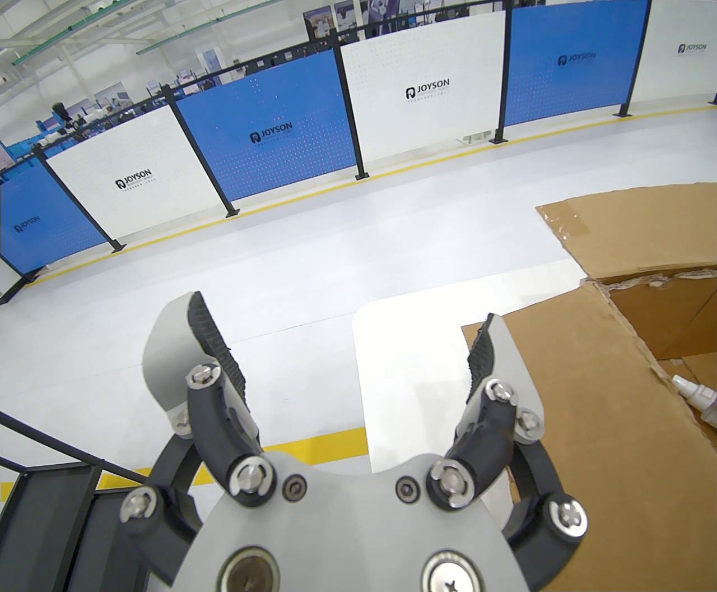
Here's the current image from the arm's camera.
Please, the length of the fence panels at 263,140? Best guess, 140 cm.
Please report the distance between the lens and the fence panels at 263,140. 246 cm or so.
